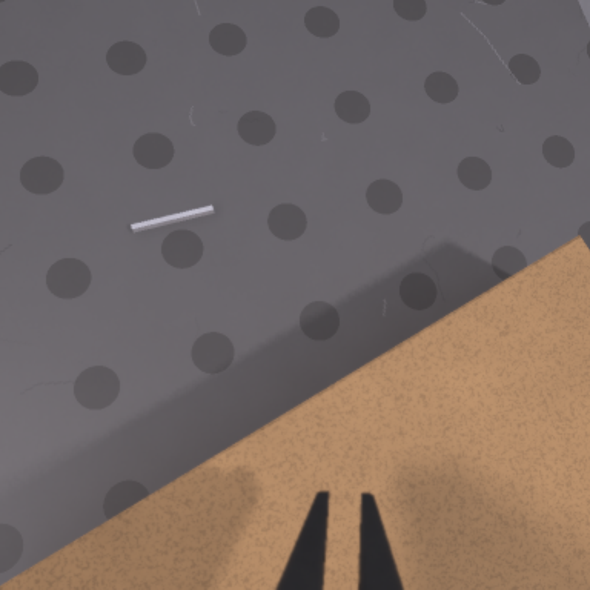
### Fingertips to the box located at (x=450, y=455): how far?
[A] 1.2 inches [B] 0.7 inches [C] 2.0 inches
C

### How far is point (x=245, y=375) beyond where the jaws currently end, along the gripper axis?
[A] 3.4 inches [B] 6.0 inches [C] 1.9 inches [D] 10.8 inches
A

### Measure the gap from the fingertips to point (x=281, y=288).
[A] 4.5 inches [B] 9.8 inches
A

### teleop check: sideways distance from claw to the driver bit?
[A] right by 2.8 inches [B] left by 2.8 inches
B

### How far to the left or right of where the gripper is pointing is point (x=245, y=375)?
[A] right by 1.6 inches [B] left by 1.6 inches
B

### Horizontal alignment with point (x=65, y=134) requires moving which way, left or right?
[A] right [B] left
B

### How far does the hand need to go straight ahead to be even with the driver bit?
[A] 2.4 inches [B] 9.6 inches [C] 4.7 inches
C

